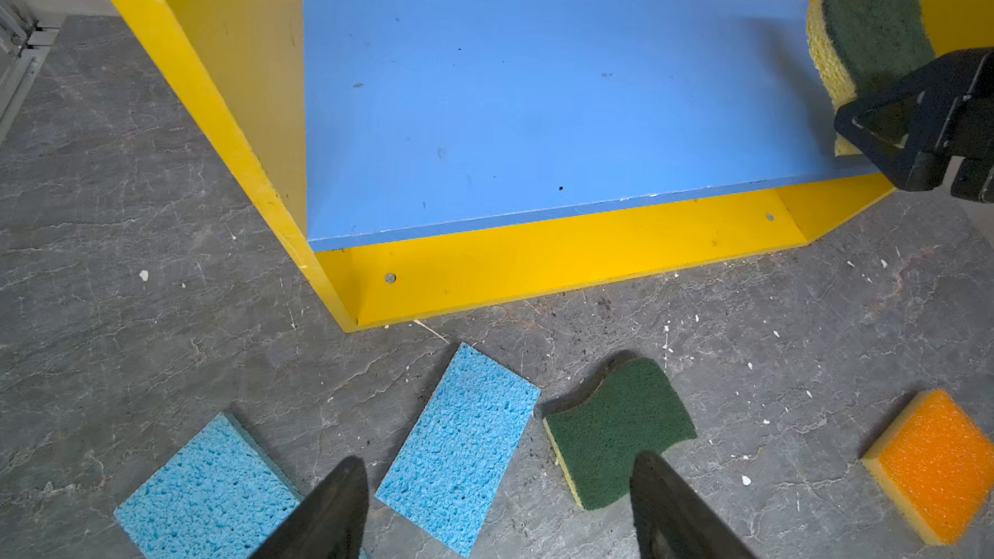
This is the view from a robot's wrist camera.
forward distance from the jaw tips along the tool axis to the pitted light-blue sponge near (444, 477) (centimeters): 11.7
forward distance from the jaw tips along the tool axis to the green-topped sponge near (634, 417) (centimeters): 15.6
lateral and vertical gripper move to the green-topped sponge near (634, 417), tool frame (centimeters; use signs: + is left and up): [-10.7, -14.7]
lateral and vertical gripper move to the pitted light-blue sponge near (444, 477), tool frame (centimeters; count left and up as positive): [+4.1, -16.1]
